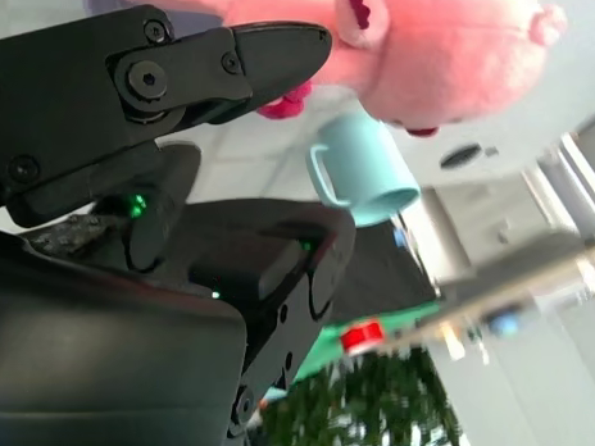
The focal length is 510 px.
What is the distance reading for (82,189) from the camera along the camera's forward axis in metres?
0.079

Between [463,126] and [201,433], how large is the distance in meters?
0.602

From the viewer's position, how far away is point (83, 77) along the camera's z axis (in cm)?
7.6

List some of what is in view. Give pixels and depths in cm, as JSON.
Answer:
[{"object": "doll", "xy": [462, 14], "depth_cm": 24.1}]

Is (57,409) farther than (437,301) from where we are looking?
No

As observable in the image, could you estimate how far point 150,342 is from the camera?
0.071m

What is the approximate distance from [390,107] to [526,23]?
7.6 centimetres

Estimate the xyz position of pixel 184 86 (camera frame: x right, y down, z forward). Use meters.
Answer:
(-0.020, -0.024, 0.088)

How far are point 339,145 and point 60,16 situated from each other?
27.8 centimetres

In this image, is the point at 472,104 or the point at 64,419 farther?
the point at 472,104

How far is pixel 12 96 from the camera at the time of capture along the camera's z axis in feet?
0.225

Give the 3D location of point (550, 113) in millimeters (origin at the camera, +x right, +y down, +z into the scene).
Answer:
(339, -148, 695)

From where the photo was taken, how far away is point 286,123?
0.481 m

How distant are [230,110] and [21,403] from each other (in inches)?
2.65

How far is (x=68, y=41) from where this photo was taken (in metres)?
0.074

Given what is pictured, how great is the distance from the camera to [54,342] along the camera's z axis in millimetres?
60

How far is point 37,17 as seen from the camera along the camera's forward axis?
285 millimetres

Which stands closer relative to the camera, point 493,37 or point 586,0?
point 493,37
